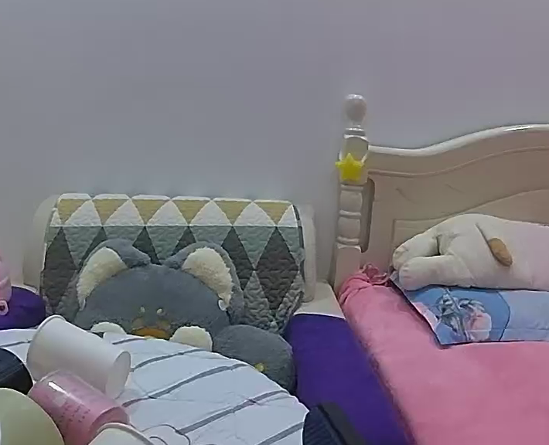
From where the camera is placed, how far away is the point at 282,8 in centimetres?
121.6

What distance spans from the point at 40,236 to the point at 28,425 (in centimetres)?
96.4

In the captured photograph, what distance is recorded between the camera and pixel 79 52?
1.197 meters

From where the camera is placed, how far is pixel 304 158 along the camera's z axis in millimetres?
1292

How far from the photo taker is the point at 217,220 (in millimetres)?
1176

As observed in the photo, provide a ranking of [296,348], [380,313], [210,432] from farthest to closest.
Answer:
[380,313] > [296,348] > [210,432]

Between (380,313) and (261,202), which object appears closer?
(380,313)

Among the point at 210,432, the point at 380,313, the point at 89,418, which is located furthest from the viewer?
the point at 380,313

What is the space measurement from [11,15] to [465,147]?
4.409 feet

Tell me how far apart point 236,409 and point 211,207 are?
835mm

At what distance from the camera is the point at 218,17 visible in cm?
120.9

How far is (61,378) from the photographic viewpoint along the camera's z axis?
33.0 cm

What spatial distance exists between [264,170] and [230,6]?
1.507ft

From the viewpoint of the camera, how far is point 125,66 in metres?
1.216

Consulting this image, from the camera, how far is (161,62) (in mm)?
1222

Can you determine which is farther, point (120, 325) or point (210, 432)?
point (120, 325)

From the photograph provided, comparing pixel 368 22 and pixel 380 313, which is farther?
pixel 368 22

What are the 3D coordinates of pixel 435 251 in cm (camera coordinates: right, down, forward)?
(43.0, 6.4, 121.5)

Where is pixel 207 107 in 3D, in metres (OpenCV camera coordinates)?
(-0.168, -0.311, 1.252)

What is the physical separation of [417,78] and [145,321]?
3.192 feet

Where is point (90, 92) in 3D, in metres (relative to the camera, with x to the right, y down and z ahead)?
(-0.487, -0.373, 1.221)

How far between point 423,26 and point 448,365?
2.992ft

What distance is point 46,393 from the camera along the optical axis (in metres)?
0.312
